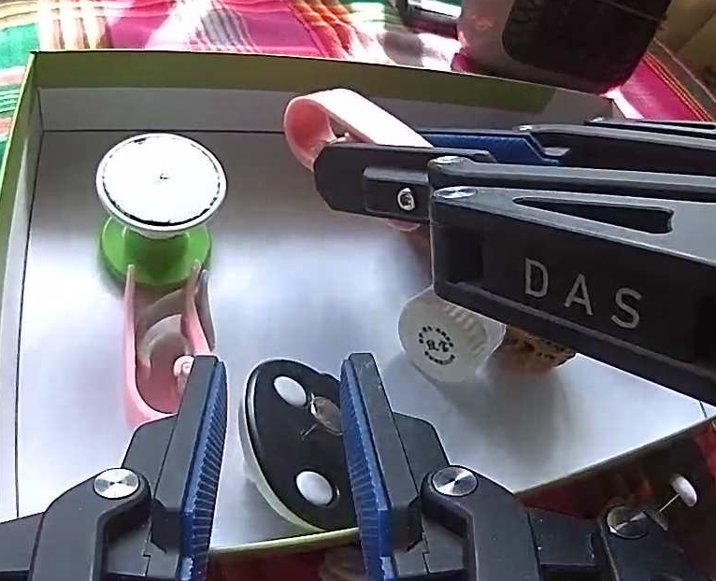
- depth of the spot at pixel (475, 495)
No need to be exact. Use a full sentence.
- The spot at pixel (475, 495) has a depth from the camera of 81 mm.
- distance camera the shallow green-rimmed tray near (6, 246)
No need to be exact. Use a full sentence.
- Judging by eye, the shallow green-rimmed tray near (6, 246) is 123 mm from the camera.
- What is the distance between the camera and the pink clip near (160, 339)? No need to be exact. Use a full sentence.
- The depth of the pink clip near (160, 339) is 138 mm.
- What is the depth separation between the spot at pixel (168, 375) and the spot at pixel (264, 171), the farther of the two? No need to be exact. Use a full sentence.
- Behind the spot at pixel (168, 375), at a greater camera distance, sits the spot at pixel (264, 171), by 60 mm.
